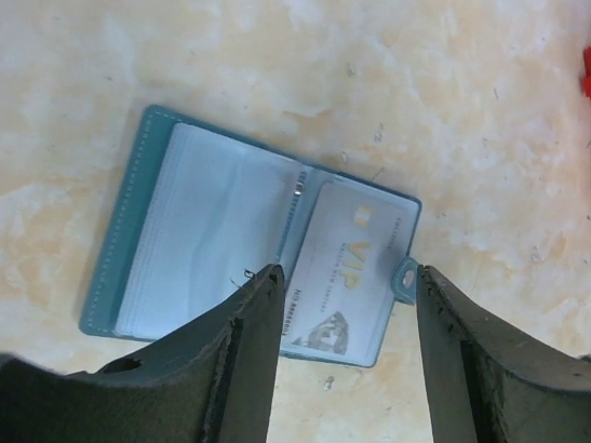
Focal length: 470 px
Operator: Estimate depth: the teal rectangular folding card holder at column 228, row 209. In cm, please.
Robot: 21.8 cm
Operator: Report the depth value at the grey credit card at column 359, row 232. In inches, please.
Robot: 10.0 in
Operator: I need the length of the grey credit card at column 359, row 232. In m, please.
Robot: 0.095 m
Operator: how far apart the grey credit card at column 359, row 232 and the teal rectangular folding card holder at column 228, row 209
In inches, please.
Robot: 2.9 in
